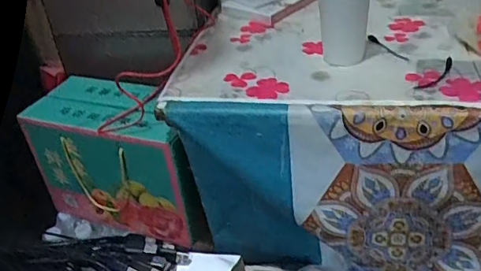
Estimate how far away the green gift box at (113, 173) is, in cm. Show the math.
Edge pixels: (17, 116), (211, 248)
Physical size ≈ 44.7 cm
Size in the image = √((211 − 17)² + (248 − 116)²) = 235 px
Focal length ≈ 510 px
Depth = focal length × physical size ÷ size in the image = 510 × 44.7 ÷ 235 = 97.0 cm
